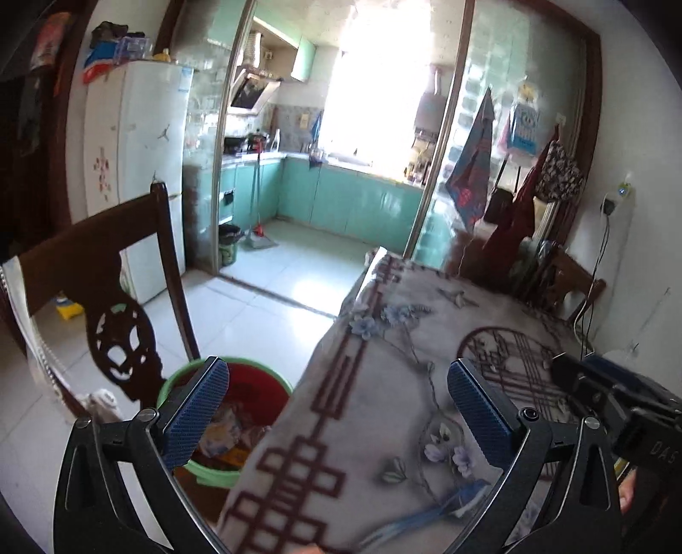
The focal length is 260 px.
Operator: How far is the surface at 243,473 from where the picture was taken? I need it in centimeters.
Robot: It's 23.3 centimeters away.
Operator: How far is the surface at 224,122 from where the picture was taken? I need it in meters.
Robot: Maybe 1.272 meters.
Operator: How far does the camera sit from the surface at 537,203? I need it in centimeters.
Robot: Around 101.1 centimeters.
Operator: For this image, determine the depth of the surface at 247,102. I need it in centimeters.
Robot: It's roughly 211.7 centimeters from the lens.
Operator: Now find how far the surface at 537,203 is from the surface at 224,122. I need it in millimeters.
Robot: Straight line: 1824 millimeters.
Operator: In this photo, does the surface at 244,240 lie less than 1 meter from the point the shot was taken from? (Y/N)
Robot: N
